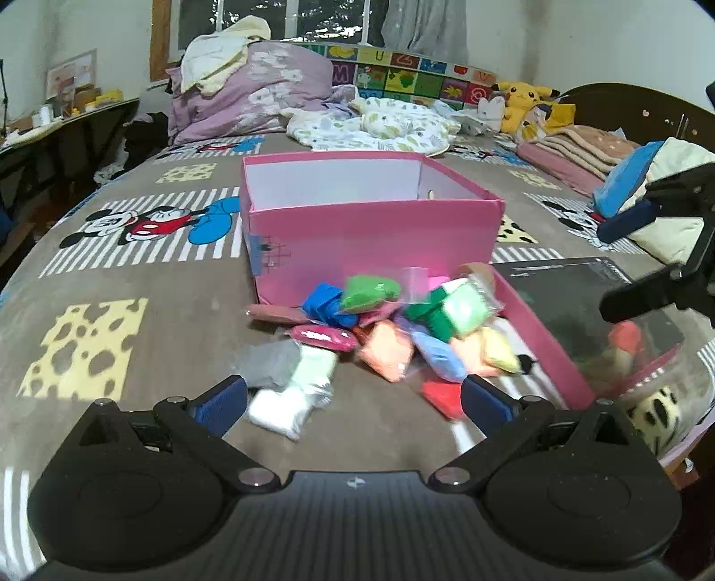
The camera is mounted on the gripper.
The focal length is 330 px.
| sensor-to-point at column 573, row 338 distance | 28.5 cm |
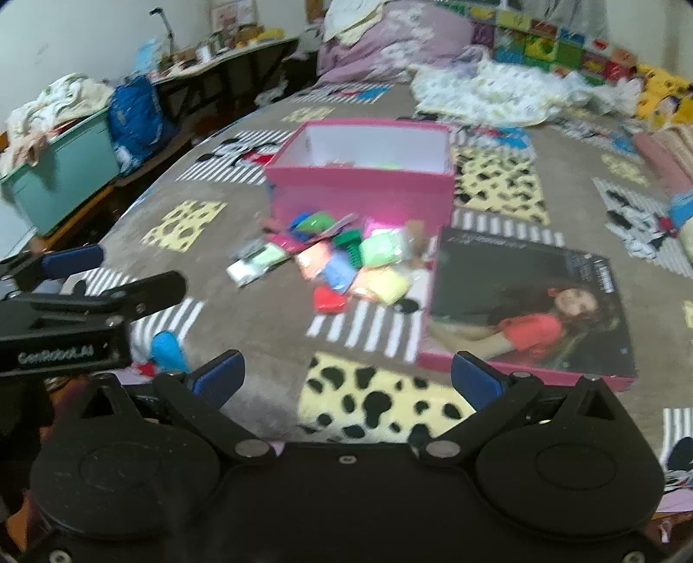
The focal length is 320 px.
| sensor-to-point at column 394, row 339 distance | 36.3 cm |
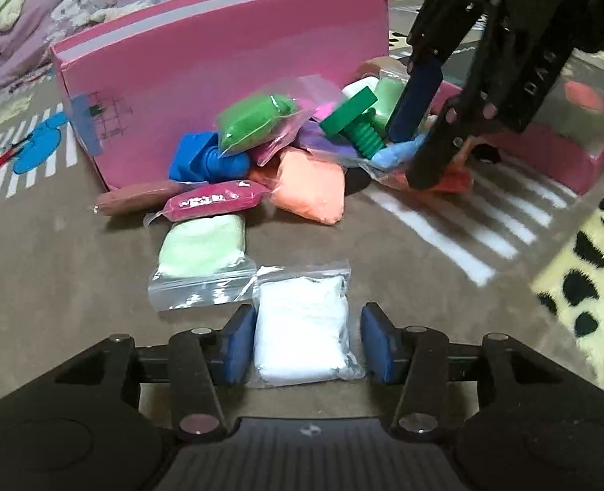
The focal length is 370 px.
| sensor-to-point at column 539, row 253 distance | 17.7 cm |
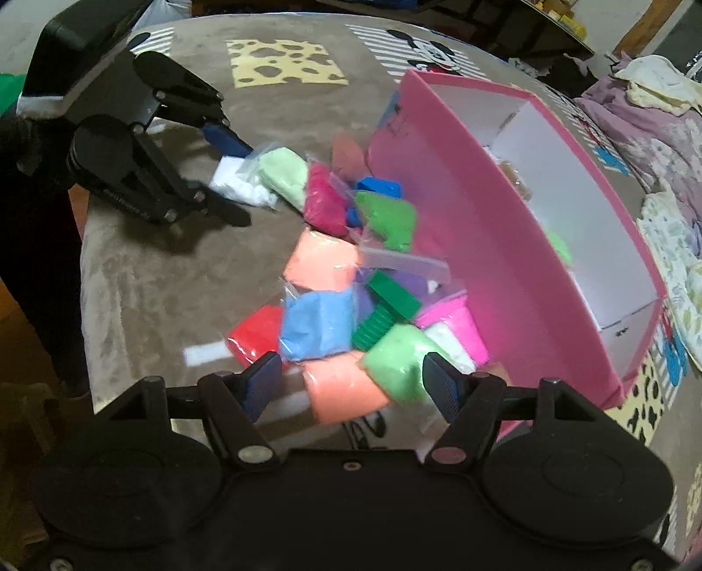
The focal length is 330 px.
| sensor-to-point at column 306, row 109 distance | 30.4 cm |
